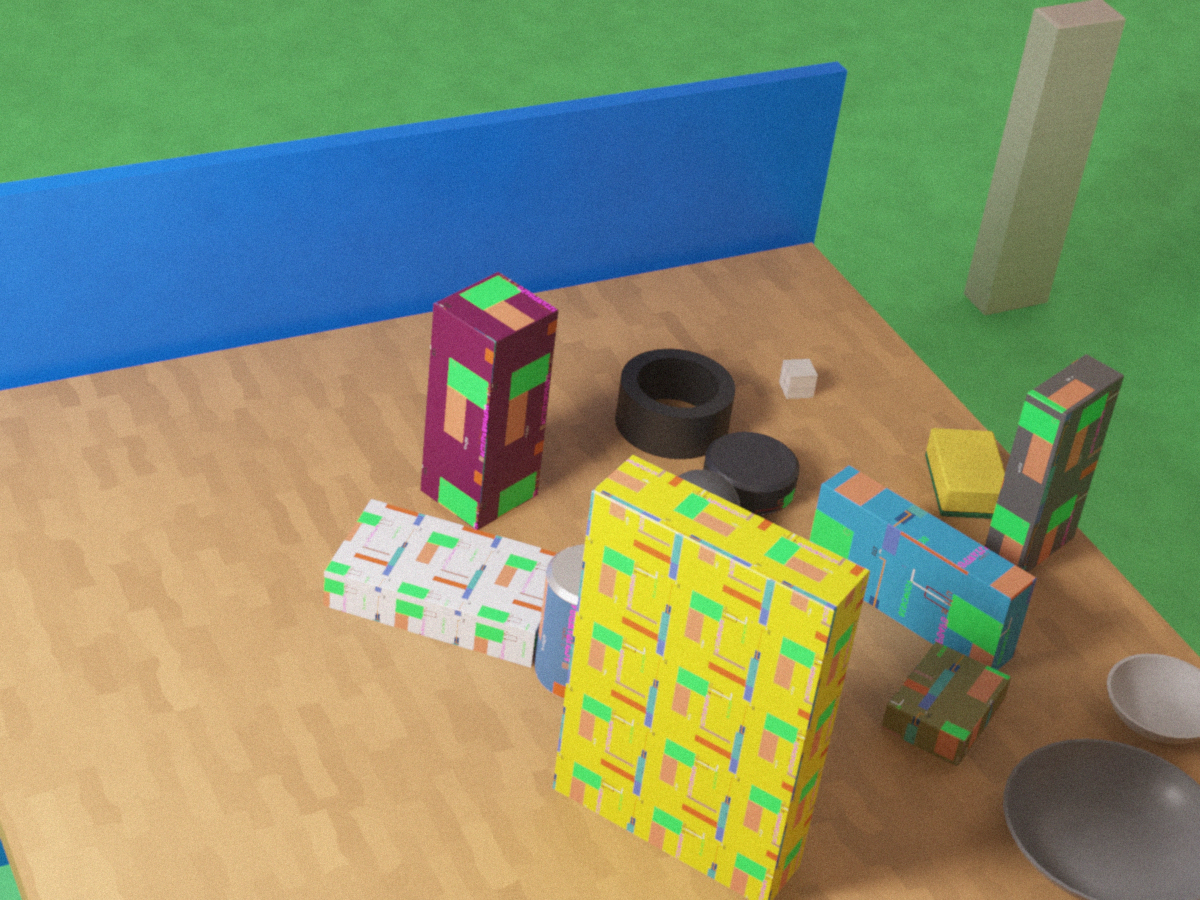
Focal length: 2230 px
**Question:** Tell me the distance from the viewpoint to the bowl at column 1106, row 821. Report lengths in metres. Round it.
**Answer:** 1.7 m

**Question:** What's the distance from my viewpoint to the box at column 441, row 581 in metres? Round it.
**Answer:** 1.8 m

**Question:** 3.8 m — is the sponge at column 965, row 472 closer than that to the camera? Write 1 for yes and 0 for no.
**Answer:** 1

